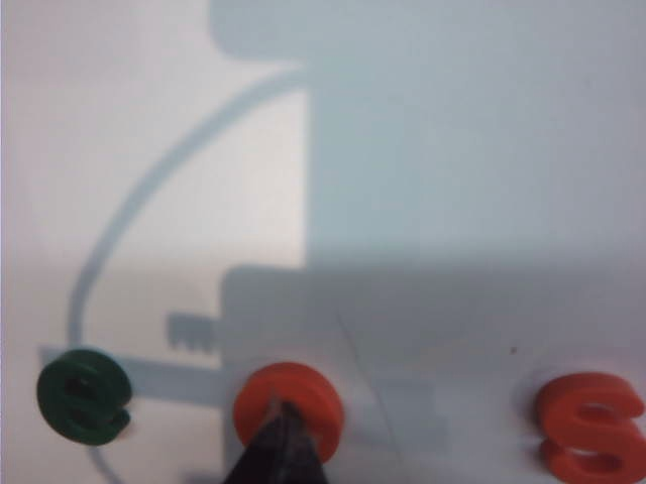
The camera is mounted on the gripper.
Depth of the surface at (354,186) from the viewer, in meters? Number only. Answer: 0.089
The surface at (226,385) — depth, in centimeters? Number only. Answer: 10.7
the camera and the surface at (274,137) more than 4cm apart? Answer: Yes.
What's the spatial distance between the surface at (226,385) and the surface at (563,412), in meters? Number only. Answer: 0.072
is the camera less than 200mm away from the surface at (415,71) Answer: Yes.
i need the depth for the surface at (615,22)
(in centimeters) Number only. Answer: 7.4
